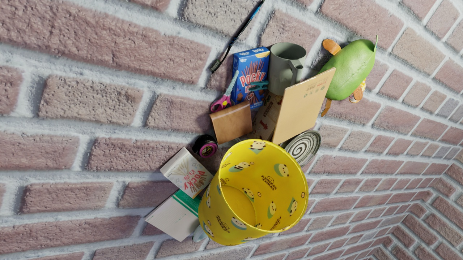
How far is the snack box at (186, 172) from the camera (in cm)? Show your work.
Opposite edges: (171, 158), (202, 190)
Real size across the line of sight ≈ 11.8 cm
Size in the image = √((202 − 171)² + (190 − 158)²) = 45 px
Focal length ≈ 330 px
Depth = focal length × real size / size in the image = 330 × 11.8 / 45 = 86.5 cm
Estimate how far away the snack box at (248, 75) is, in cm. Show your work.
Opposite edges: (256, 47), (251, 109)
Real size across the line of sight ≈ 14.9 cm
Size in the image = √((256 − 251)² + (109 − 47)²) = 62 px
Depth = focal length × real size / size in the image = 330 × 14.9 / 62 = 79.3 cm
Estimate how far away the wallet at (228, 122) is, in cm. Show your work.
Opposite edges: (213, 129), (251, 116)
Real size across the line of sight ≈ 10.0 cm
Size in the image = √((251 − 213)² + (129 − 116)²) = 40 px
Depth = focal length × real size / size in the image = 330 × 10.0 / 40 = 82.5 cm
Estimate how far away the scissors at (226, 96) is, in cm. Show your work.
Opposite edges: (238, 71), (210, 110)
Real size across the line of sight ≈ 11.4 cm
Size in the image = √((238 − 210)² + (110 − 71)²) = 48 px
Depth = focal length × real size / size in the image = 330 × 11.4 / 48 = 78.4 cm
